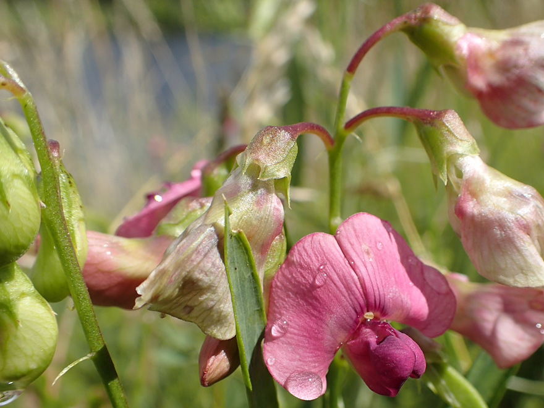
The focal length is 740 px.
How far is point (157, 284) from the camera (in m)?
0.058
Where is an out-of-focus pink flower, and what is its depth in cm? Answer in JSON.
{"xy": [515, 63], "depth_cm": 7.1}
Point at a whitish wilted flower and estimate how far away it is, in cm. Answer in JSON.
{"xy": [205, 238], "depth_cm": 6.0}
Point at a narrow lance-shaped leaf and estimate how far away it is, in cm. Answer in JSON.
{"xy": [253, 360], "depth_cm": 6.4}
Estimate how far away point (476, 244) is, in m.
0.065
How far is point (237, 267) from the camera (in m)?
0.060
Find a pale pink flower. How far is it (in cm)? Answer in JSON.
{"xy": [352, 309], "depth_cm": 6.5}
